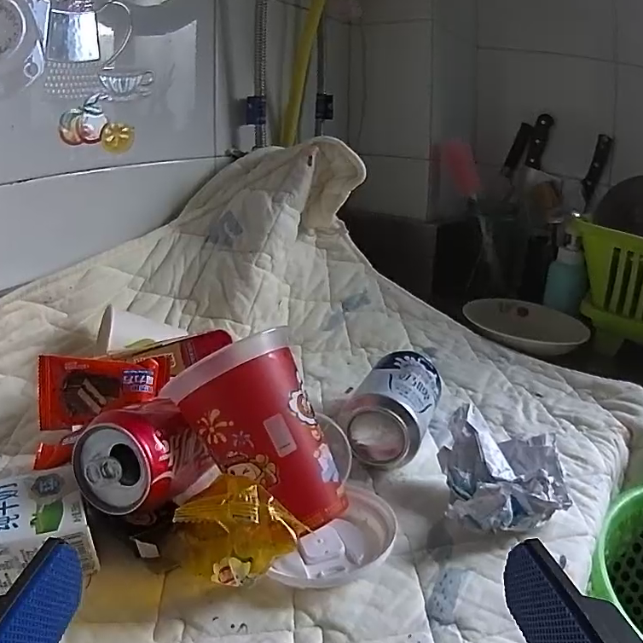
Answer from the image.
After a quarter turn to the left, which edge would the red soda can at (126, 453) be closer to, the bottom or top?

Bottom

In a swap of the red paper cup at (267, 433) and the red soda can at (126, 453), is the red soda can at (126, 453)'s trip across the image toward the left or right?

Right

If the red snack packet at (87, 391) were mistakenly moved to exactly where the red paper cup at (267, 433) is, would it shift to the right or left?

Right

With fake shallow focus locked on the nearest part of the scene, which of the yellow wrapper at (232, 519) or the red snack packet at (87, 391) would look softer?

The red snack packet

If someone accidentally deleted half the image and the milk carton at (1, 531) survived, which half went, left or right?

Right

